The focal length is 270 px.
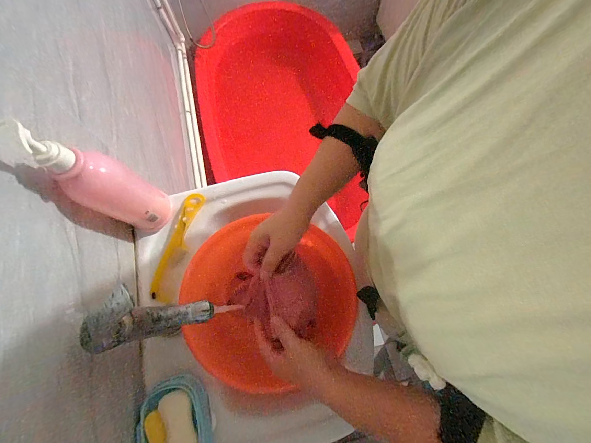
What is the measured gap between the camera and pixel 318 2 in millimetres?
1630

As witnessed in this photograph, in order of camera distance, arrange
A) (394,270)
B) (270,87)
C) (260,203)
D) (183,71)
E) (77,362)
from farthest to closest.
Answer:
(270,87)
(183,71)
(260,203)
(77,362)
(394,270)

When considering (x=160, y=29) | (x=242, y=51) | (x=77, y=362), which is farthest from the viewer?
(x=242, y=51)

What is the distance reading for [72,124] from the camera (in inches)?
16.99

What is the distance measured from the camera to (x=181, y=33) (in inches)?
52.26

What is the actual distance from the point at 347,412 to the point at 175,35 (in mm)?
1534

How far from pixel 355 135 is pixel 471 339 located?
0.920 feet

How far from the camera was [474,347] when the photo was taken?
19.5 cm

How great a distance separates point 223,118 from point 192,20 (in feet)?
1.70

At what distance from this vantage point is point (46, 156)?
0.30 meters

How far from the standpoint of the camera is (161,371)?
432 mm

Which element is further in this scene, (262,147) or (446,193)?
(262,147)

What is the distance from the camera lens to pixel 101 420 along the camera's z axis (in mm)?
378

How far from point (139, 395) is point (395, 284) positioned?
407 mm

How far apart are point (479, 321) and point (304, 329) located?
26.8cm

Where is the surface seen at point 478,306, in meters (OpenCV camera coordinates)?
(0.132, 0.061, 0.194)

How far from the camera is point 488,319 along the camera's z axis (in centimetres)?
18.8

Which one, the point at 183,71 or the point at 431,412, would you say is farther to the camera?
the point at 183,71

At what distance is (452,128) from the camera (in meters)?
0.20

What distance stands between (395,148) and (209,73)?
4.607ft

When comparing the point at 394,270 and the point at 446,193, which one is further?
the point at 394,270

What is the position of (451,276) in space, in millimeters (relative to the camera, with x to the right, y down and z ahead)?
(123, 43, 212)

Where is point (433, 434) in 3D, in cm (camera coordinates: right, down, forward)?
(14.4, 22.2, 28.5)
